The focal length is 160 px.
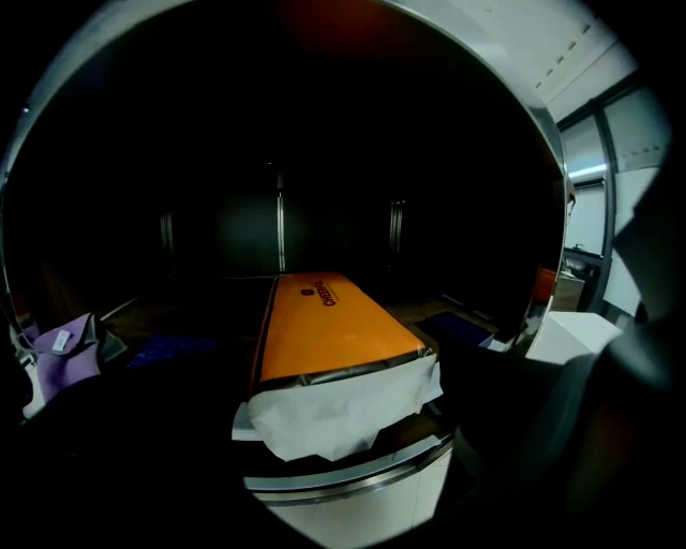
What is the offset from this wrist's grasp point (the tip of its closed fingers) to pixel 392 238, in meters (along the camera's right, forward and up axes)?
(0.152, 0.412, 0.170)

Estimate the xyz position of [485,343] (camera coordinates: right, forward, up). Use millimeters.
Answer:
(165, 147, -83)

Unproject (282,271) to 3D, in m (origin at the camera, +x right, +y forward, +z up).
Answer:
(-0.181, 0.452, 0.005)

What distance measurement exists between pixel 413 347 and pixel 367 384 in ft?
0.104

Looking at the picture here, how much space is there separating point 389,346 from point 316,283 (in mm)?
86

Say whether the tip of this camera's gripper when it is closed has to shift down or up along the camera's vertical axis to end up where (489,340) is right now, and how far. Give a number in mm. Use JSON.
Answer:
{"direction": "down", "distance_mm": 29}

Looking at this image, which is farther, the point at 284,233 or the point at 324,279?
the point at 284,233

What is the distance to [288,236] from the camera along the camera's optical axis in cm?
43.6

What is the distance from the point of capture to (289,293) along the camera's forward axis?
5.07 inches

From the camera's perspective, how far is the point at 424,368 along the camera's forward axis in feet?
0.259

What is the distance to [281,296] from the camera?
12.4 cm

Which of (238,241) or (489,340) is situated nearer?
(489,340)

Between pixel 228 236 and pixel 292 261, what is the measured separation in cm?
19.5

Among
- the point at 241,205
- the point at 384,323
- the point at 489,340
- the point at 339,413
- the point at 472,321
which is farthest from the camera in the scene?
the point at 241,205

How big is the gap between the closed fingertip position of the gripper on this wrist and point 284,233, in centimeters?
40.2

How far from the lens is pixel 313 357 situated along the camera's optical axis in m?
0.072

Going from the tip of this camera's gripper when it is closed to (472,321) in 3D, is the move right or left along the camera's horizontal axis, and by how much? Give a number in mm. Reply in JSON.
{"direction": "right", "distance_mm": 205}

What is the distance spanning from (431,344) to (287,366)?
0.178 metres

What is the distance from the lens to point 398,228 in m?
0.511

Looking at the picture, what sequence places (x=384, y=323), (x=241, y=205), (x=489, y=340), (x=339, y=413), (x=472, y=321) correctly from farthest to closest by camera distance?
1. (x=241, y=205)
2. (x=472, y=321)
3. (x=489, y=340)
4. (x=384, y=323)
5. (x=339, y=413)

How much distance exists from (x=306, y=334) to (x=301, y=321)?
12 millimetres

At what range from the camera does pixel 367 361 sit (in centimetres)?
7.1

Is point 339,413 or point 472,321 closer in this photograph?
point 339,413

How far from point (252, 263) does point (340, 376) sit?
0.450 meters

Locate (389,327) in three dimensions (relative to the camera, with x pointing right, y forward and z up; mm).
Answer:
(28, 98, -34)

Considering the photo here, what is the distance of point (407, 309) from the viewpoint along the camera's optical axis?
0.272 metres

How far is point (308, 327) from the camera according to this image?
0.313 ft
